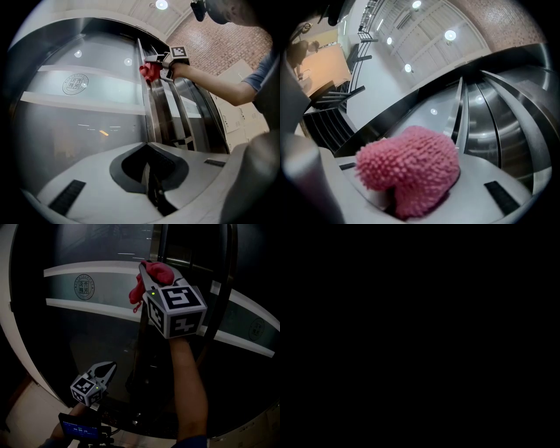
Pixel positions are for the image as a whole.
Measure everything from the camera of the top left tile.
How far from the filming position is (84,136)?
0.17 m

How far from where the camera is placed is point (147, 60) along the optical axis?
0.871 ft

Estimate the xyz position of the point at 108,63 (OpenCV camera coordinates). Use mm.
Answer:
(-211, -288, 329)

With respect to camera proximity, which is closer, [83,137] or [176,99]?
[83,137]

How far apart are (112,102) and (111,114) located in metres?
0.06

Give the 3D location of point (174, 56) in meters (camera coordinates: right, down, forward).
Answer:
(0.119, -0.205, 0.191)

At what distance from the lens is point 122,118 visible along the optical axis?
0.860 feet

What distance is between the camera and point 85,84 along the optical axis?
8.85 inches

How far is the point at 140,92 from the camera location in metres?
0.36

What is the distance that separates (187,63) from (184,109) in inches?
9.77

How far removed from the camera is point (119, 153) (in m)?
0.07

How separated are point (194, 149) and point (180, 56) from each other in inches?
17.12

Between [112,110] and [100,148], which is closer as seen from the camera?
[100,148]

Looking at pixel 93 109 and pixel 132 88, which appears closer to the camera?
pixel 93 109

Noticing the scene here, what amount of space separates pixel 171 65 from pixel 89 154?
441 mm

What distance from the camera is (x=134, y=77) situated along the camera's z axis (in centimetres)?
38.6

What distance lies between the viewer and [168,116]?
0.38 m
